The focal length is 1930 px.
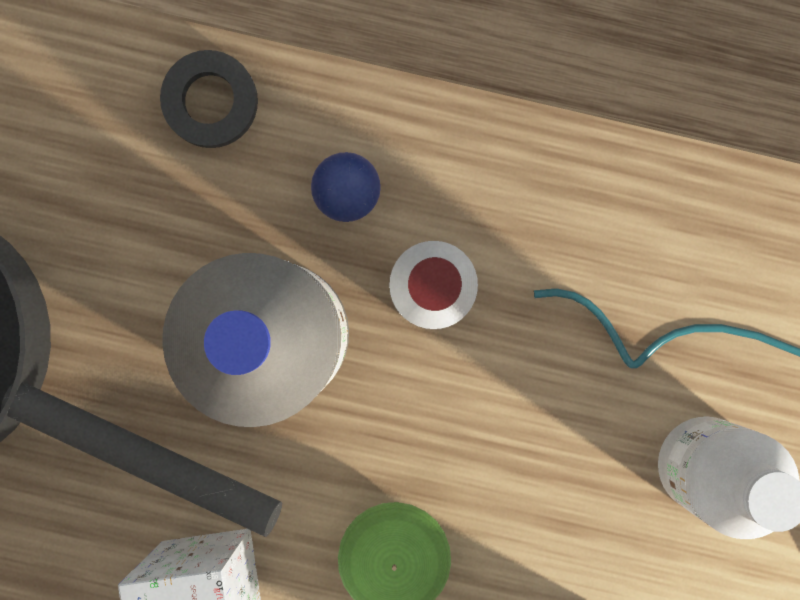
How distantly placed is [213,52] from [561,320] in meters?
0.272

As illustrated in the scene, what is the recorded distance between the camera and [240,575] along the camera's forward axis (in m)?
1.102

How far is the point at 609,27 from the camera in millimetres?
1849

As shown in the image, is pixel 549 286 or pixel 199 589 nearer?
pixel 199 589

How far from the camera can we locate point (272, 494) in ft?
3.950

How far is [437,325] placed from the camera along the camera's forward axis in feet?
3.627

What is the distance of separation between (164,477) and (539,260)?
10.94 inches

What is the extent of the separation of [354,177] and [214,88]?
11.4cm

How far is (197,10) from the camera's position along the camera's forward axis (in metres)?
1.849

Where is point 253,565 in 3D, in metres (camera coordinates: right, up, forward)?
(-0.090, -0.164, 1.188)

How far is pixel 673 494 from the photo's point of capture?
1.162m

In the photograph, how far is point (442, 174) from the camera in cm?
120.5

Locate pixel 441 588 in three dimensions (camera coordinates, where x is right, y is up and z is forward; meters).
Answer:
(0.025, -0.174, 1.161)

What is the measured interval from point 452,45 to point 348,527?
30.92 inches

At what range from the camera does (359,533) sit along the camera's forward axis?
45.35 inches

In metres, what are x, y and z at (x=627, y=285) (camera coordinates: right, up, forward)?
(0.142, 0.009, 1.204)

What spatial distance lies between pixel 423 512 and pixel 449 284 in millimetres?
169

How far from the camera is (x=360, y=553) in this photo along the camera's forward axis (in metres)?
1.146

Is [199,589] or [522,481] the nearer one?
[199,589]

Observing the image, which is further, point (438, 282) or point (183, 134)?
point (183, 134)

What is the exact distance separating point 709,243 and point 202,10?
2.586ft
